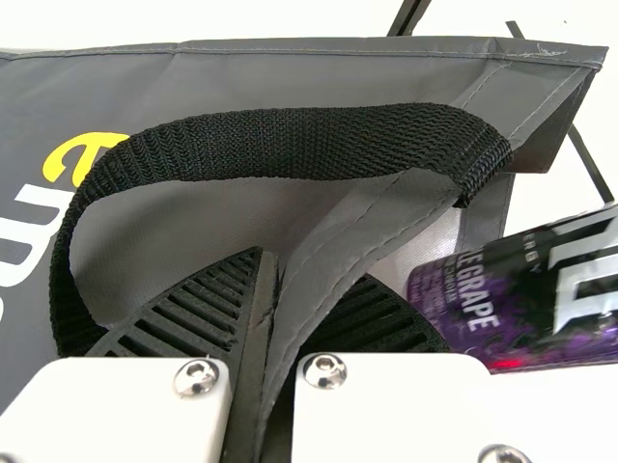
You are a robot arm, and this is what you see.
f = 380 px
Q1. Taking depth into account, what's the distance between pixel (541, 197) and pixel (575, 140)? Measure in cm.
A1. 10.5 centimeters

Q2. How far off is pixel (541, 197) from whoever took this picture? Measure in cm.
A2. 45.1 centimeters

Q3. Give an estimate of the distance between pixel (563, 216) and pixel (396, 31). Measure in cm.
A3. 30.2 centimeters

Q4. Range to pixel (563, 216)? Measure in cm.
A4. 45.2 centimeters

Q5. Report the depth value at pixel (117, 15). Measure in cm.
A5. 30.7 centimeters

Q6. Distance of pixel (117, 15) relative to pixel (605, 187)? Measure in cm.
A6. 57.1 centimeters

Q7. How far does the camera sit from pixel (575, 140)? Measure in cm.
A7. 48.3 centimeters

